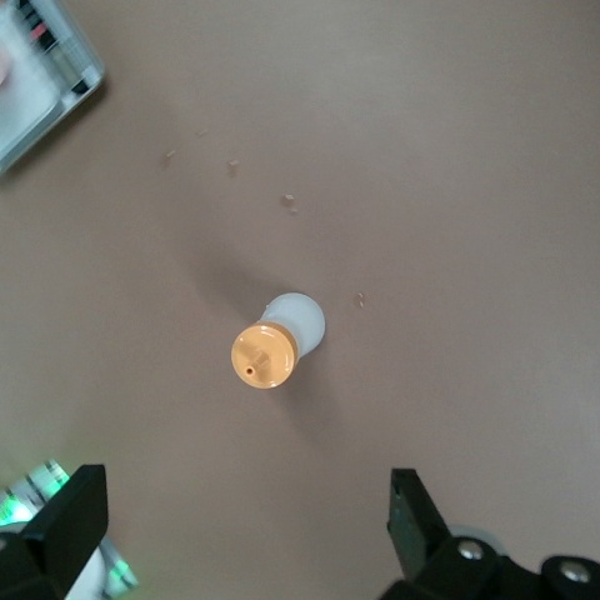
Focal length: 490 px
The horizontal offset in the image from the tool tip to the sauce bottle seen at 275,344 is 0.006 meters right.
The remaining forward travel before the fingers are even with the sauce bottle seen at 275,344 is 0.228 meters.
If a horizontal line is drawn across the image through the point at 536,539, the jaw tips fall above it.
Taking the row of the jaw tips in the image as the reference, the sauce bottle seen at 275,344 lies above it.
